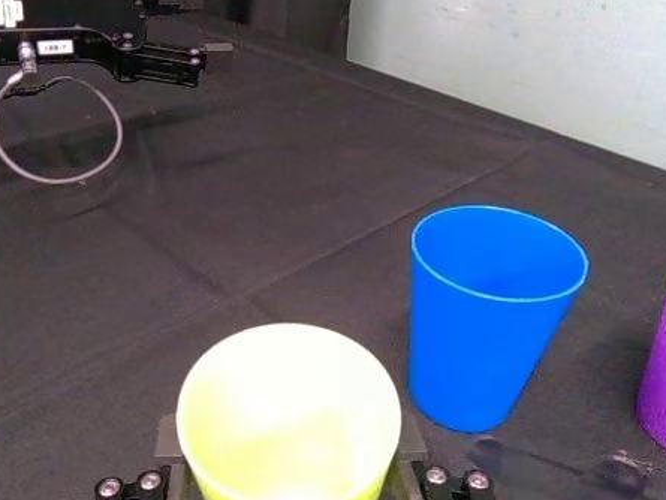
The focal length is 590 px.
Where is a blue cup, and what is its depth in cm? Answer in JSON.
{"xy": [499, 274], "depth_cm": 25.8}
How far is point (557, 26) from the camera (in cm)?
72.1
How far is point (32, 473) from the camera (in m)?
0.241
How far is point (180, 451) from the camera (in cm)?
16.1
